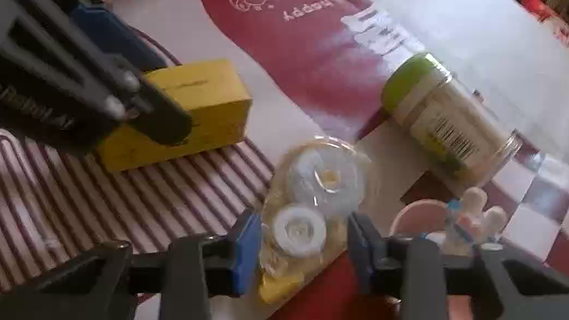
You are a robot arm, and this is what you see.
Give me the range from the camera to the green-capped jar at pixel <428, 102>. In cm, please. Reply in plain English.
In this image, the depth of the green-capped jar at pixel <428, 102> is roughly 21.3 cm.
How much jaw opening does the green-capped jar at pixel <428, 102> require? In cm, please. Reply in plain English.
The breadth of the green-capped jar at pixel <428, 102> is about 4.0 cm.
